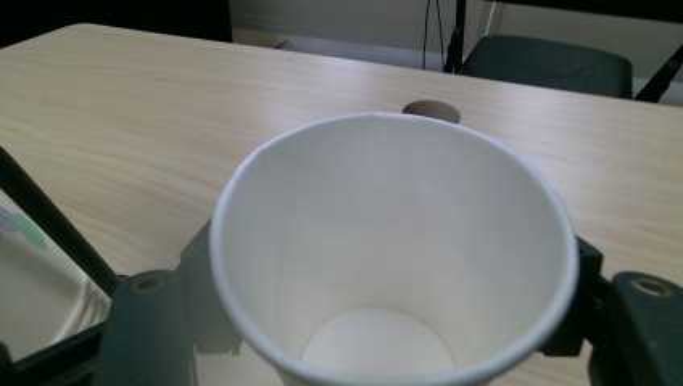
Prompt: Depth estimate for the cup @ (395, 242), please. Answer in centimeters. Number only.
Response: 10.5

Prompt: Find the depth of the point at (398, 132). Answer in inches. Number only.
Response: 3.5

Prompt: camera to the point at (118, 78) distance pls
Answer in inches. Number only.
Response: 14.6

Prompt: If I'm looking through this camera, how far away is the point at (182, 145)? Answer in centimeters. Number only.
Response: 27.7

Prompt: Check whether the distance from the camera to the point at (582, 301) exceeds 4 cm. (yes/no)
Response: yes

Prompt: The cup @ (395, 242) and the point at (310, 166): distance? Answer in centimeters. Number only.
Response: 3.6

